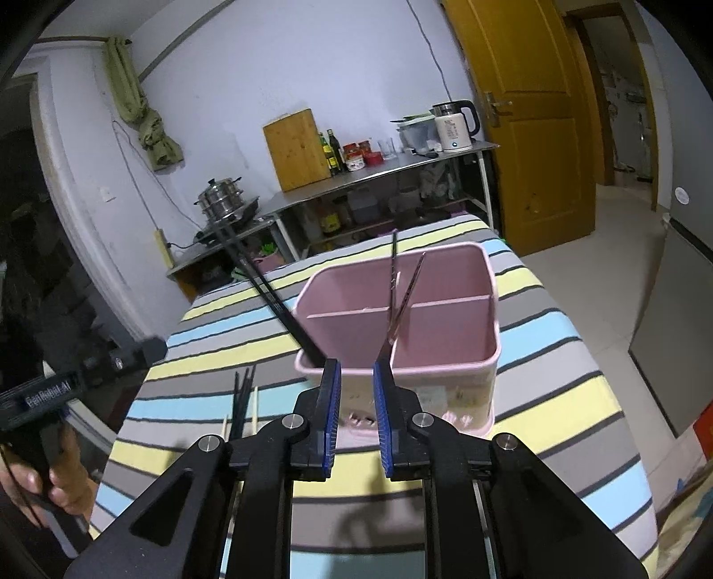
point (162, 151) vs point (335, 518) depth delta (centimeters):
104.0
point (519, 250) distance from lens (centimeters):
141.5
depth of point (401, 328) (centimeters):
20.3
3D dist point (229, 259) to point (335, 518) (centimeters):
151.5
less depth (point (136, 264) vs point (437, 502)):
point (437, 502)
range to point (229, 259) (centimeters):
145.8
